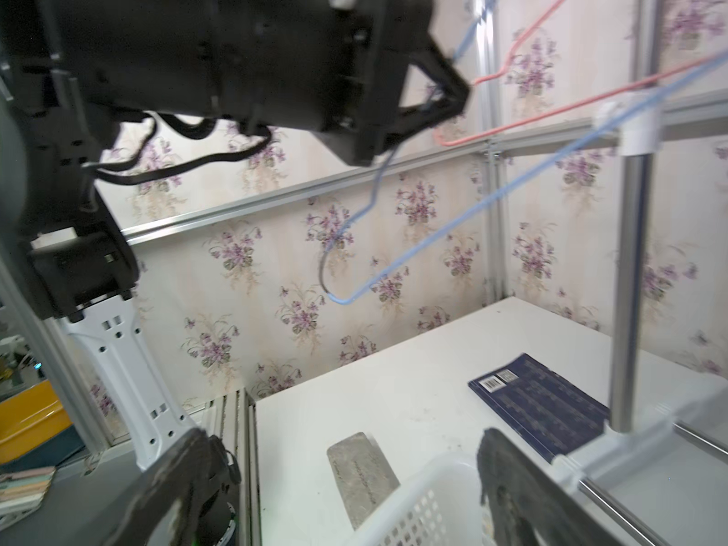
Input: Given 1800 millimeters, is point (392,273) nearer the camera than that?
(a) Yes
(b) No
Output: a
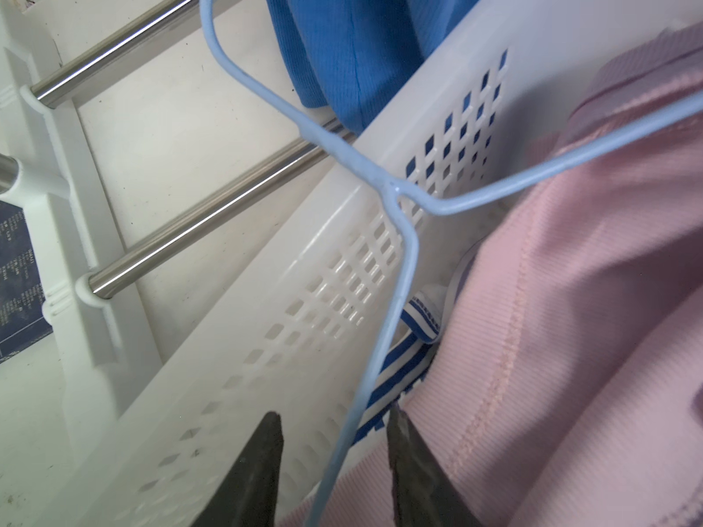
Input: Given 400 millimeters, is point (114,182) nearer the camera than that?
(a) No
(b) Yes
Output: b
